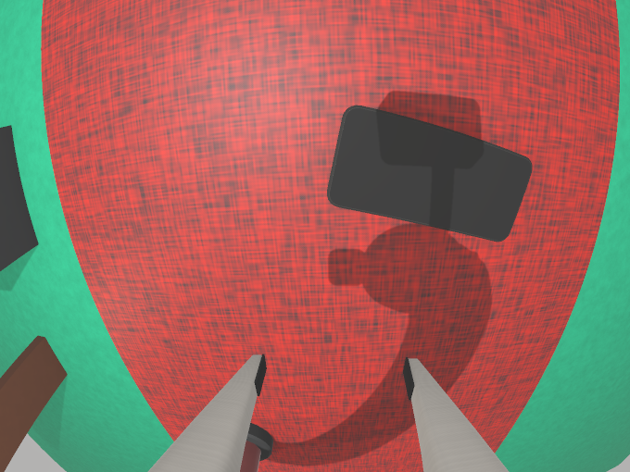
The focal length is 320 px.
**Question:** Looking at this frame, how far are the fingertips from the phone? A rough figure will do.
**Answer:** Approximately 146mm

**Question:** How far is the point at (163, 305) from me, looking through this camera? A rough figure will do.
**Answer:** Approximately 270mm

**Question:** in the cam frame, jaws up or down toward the point at (125, 9)
**Answer:** Up

**Question:** What's the distance from my viewpoint to the point at (355, 311)? A rough figure will do.
**Answer:** Approximately 268mm

**Question:** Does the direction the gripper faces take it within 40mm of the point at (355, 311)? Return a boolean.
**Answer:** False

**Question:** remaining TCP advance to the point at (125, 9)? A rough figure will do.
**Answer:** Approximately 120mm

**Question:** right shift needed to reach the point at (163, 305)? Return a boolean.
**Answer:** False

